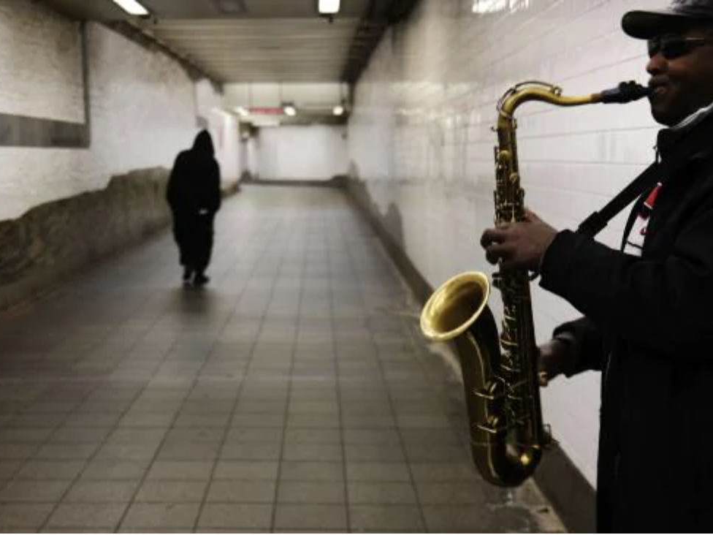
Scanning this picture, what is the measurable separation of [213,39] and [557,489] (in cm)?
1056

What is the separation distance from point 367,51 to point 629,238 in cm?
1248

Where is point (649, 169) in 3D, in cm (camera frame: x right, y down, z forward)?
(56, -19, 145)

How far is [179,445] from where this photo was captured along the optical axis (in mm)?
3954

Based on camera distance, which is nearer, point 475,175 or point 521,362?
point 521,362

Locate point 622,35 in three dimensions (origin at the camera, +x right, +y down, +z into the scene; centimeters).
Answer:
(93, -81, 262)

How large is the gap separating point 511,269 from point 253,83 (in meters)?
20.8

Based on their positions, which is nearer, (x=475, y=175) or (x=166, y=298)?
(x=475, y=175)

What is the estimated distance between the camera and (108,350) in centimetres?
571

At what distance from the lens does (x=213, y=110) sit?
64.9ft

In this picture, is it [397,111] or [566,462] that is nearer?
[566,462]

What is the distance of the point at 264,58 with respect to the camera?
1474 cm

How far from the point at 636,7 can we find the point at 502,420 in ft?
4.79

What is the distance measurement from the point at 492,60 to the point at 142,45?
876 centimetres

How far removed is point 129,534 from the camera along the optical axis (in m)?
3.02

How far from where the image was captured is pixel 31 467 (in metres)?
3.65

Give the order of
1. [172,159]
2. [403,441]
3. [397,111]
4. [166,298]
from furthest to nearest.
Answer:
[172,159], [397,111], [166,298], [403,441]

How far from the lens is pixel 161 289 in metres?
8.16

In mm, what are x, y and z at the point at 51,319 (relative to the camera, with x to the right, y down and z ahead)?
(-2761, 473, 6674)

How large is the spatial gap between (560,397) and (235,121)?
77.7 ft

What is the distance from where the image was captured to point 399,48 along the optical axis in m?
9.51

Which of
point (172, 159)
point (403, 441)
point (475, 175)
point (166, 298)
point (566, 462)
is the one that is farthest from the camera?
point (172, 159)

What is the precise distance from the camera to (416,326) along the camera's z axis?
6.68m
